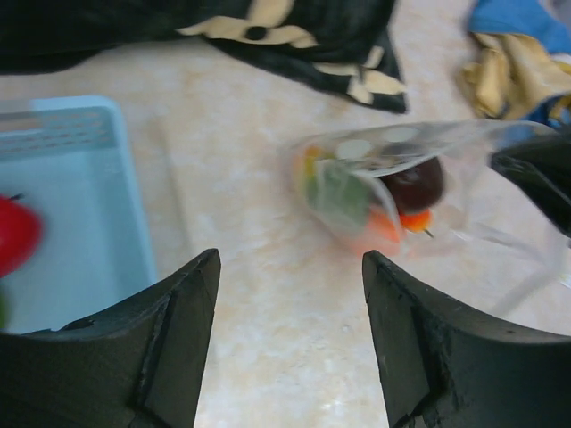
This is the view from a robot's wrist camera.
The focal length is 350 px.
Q: Can you tell how far the spot at pixel <531, 294> is from the camera in mm? Tell me briefly.
A: 508 mm.
Q: Can you tell how far the spot at pixel <496, 222> is from the camera in mm? Tell me briefly.
A: 519 mm.
Q: Can you tell how far the spot at pixel <58, 300> is from the camera in mm? Tell me briefly.
A: 325 mm.
Q: Can you tell how far the spot at pixel <276, 160> is from the camera in mm? Tell me briefly.
A: 430 mm.
Q: Can you tell how far the spot at pixel <301, 300> is from the camera in mm? Tell me briefly.
A: 400 mm.
Q: Can you tell how far the spot at pixel <320, 235> is from the camera in mm? Tell me briefly.
A: 426 mm.
Q: Please tell me the depth of the spot at pixel <206, 381> as seen from the camera. (Unit: mm) Tell me briefly.
A: 350 mm from the camera.
Q: how far is the spot at pixel <276, 160> from the spot at pixel <301, 300> in real life
(Unit: mm) Tell me briefly.
A: Roughly 171 mm in a straight line.
